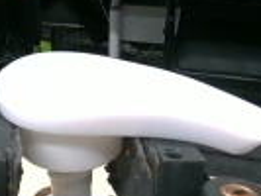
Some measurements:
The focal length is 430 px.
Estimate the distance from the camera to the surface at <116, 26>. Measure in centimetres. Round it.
167 centimetres
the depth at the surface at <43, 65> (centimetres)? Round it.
9 centimetres
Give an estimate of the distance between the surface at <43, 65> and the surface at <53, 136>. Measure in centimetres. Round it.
2 centimetres
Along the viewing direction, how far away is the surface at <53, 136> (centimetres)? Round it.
9 centimetres
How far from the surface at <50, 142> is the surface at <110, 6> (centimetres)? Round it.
159 centimetres
